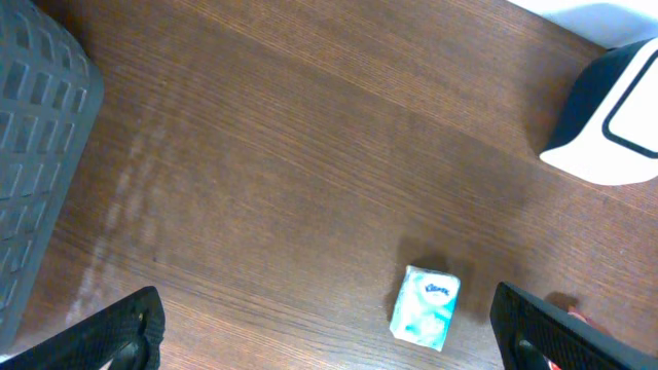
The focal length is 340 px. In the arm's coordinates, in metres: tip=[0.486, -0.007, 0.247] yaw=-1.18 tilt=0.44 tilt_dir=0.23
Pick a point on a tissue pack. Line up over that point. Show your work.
Tissue pack: pixel (426, 302)
Where the gripper would land: (310, 213)
Error right in the image ≈ 0.115 m
Error up in the image ≈ -0.086 m
Image right, in the arm's axes = (cos(yaw), sin(yaw)) = (cos(-1.18), sin(-1.18)) = (0.381, -0.925)
Image up, in the arm's axes = (-sin(yaw), cos(yaw)) = (0.925, 0.381)
Move = error right × image right + error up × image up = 0.115 × (0.381, -0.925) + (-0.086) × (0.925, 0.381) = (-0.036, -0.139) m
Goal = tip + move = (0.486, -0.007) + (-0.036, -0.139) = (0.450, -0.146) m
Length of the move = √((-0.036)² + (-0.139)²) = 0.144 m
Lined up to begin with (within 0.02 m)? 0.144 ≥ 0.02, so no
